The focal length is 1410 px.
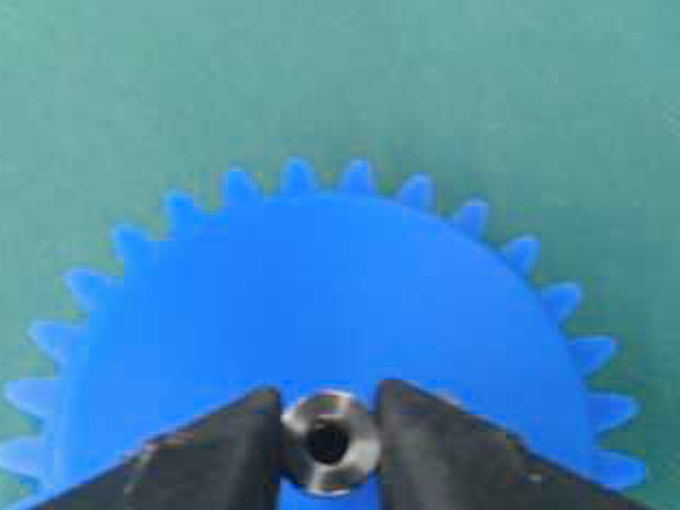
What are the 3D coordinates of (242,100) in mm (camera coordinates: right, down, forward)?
(-16, -25, 235)

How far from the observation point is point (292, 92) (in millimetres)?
236

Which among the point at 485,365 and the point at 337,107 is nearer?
the point at 485,365

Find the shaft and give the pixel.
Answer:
(333, 441)

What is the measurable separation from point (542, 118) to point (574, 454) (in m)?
0.071

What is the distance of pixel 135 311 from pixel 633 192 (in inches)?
3.55

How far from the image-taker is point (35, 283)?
8.81 inches

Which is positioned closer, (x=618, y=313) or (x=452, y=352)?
(x=452, y=352)

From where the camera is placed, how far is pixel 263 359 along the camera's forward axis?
0.184m

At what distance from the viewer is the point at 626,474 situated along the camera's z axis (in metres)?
0.196

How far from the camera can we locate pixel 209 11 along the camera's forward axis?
23.9 centimetres

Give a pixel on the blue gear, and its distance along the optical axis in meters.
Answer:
(311, 294), 0.188 meters

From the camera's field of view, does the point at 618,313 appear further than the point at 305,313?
Yes

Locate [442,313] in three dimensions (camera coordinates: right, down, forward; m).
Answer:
(0.014, 0.008, 0.188)

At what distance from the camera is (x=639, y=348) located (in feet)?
0.741

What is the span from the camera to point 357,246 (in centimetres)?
19.1

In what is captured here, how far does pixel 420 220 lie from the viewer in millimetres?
193

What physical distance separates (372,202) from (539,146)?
0.171 feet
